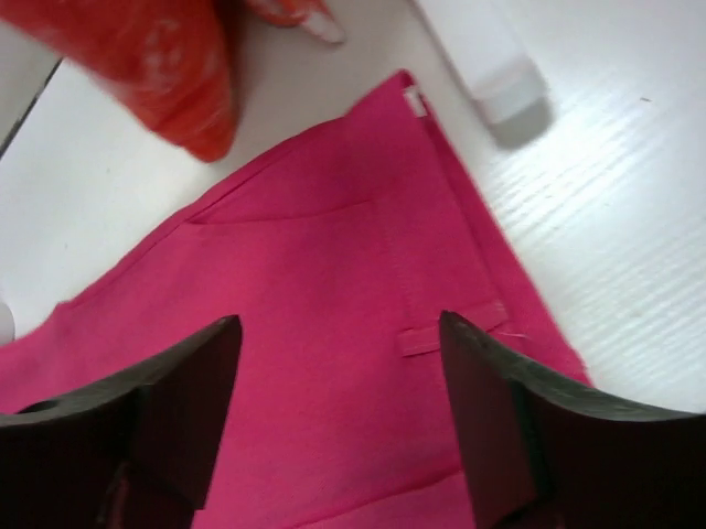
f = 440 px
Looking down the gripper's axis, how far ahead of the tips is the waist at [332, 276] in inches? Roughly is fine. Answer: approx. 3 inches
